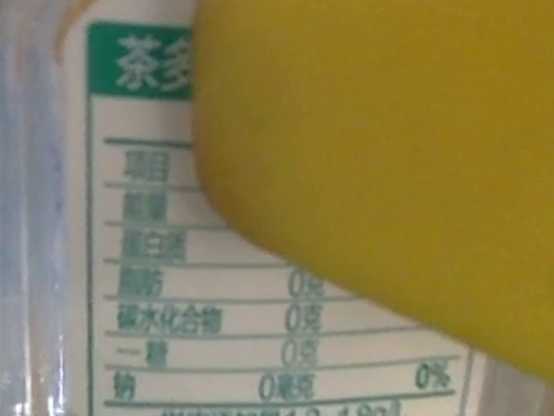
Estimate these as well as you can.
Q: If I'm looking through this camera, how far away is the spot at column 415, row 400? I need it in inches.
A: Somewhere near 2.5 in.
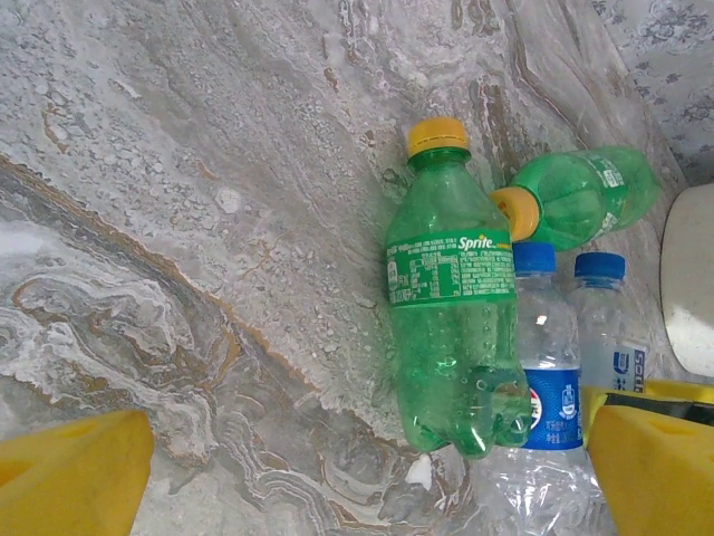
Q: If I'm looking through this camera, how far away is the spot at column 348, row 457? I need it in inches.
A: Somewhere near 8.5 in.
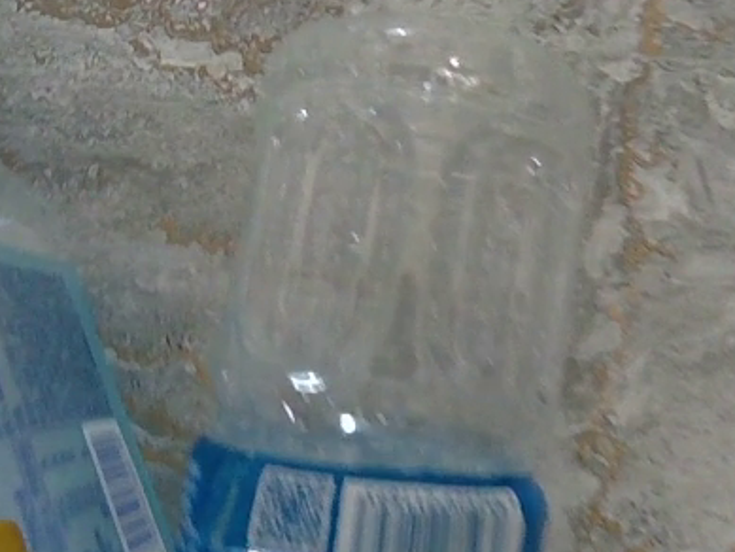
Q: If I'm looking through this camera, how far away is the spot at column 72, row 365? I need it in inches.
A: Somewhere near 5.8 in.
